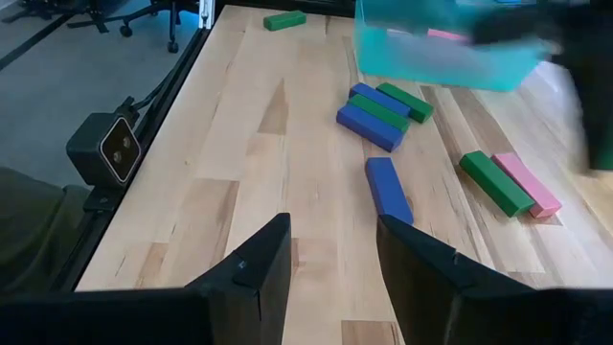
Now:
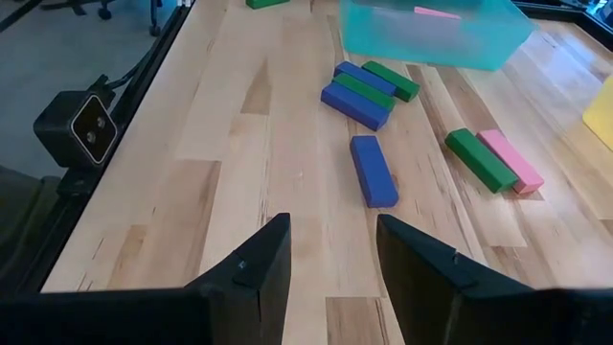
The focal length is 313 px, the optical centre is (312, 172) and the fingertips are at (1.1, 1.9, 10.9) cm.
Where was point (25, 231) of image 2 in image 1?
[45, 242]
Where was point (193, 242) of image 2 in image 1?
[212, 262]
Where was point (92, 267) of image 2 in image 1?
[115, 283]
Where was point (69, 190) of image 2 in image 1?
[94, 207]
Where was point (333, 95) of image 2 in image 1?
[349, 116]
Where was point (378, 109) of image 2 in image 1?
[393, 131]
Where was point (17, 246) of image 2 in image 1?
[35, 257]
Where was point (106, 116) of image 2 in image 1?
[131, 136]
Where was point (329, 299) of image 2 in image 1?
[345, 322]
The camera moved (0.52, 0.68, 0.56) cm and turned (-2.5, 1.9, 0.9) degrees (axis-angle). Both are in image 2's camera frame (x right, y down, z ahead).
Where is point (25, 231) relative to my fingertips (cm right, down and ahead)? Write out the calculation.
In image 1: (45, 242)
Lens distortion: small
With the camera's turn undone = (45, 242) rotated by (2.5, -1.9, -0.9) degrees = (30, 234)
Shift in x = 30 - 25 = 5 px, too small to triangulate
Depth by eye ≈ 22.0 cm
Right of the camera ≈ -20.5 cm
Down from the camera ≈ 4.2 cm
From the fingertips = (right, down, depth) - fingertips = (-20.5, 4.2, 22.0) - (1.1, 1.9, 10.9) = (-21.6, 2.3, 11.1) cm
If I closed now, would that point be between the fingertips? no
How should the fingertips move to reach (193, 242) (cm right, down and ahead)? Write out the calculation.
In image 1: (212, 262)
Lens distortion: small
With the camera's turn undone = (212, 262) rotated by (2.5, -1.9, -0.9) degrees = (203, 250)
Shift in x = 203 - 193 = 10 px
Pixels from centre = 203 - 312 = -109 px
Depth = (focal length · move right - pixels from centre · move ahead) / shift = (313 · 0.52 - (-109) · 0.56) / 10 = (162.76 - (-61.04)) / 10 = 223.8 / 10 = 22.4 cm
Right of the camera = (x - centre x) · depth / focal length = (193 - 312) · 22.4 / 313 = -8.5 cm
Down from the camera = (y - centre y) · depth / focal length = (242 - 172) · 22.4 / 313 = 5.0 cm
From the fingertips = (right, down, depth) - fingertips = (-8.5, 5.0, 22.4) - (1.1, 1.9, 10.9) = (-9.6, 3.1, 11.5) cm
If I closed now, would that point be between the fingertips? no
